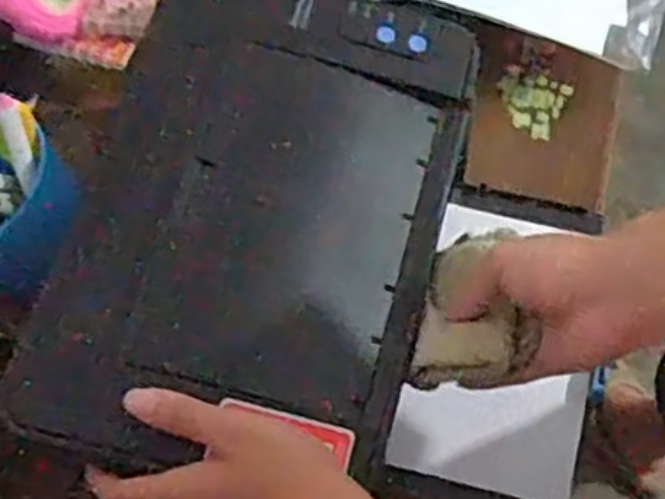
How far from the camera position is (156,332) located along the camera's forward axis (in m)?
0.555

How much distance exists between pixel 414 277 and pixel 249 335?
107 mm

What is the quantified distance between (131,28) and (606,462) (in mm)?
492

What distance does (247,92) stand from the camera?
0.600 m

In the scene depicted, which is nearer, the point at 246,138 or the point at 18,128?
the point at 246,138

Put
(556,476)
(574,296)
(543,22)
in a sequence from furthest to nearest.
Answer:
(543,22)
(556,476)
(574,296)

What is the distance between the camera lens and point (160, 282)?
0.567m

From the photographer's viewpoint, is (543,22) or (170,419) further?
(543,22)

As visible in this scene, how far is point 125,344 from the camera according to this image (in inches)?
21.77

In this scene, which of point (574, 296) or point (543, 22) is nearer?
point (574, 296)

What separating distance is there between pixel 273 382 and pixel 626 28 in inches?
16.38

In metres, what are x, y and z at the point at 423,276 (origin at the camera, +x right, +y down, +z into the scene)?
(0.056, 0.017, 0.572)

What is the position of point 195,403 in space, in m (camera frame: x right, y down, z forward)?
(-0.073, 0.082, 0.499)

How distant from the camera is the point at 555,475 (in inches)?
25.34

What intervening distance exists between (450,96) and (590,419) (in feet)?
0.820

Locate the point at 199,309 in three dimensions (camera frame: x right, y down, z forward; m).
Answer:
(-0.079, 0.036, 0.559)

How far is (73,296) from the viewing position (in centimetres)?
57.3

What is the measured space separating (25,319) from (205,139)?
0.510ft

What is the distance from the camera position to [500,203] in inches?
28.66

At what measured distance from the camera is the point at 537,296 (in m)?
0.499

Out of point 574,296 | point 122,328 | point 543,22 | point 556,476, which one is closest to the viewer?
point 574,296

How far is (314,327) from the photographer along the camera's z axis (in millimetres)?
556

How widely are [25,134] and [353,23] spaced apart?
0.241 m
